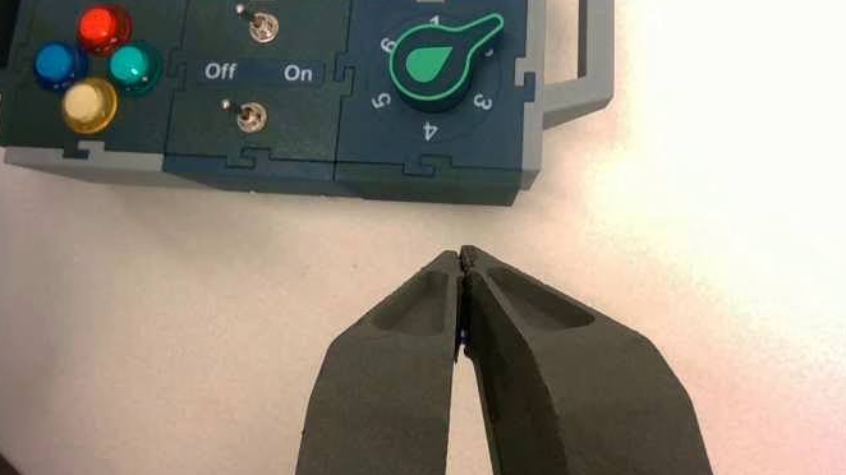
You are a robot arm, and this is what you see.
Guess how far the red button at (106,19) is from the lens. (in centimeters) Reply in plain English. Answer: From the viewpoint of this photo, the red button at (106,19) is 31.7 centimeters away.
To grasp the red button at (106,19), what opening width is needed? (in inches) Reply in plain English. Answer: From the image, the width of the red button at (106,19) is estimated at 1.1 inches.
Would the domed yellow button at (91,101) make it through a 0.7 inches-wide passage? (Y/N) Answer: N
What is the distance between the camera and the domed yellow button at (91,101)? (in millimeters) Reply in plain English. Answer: The range from the camera to the domed yellow button at (91,101) is 309 millimeters.
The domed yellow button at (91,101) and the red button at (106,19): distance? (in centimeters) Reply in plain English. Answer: As the crow flies, the domed yellow button at (91,101) to the red button at (106,19) is 5.0 centimeters.
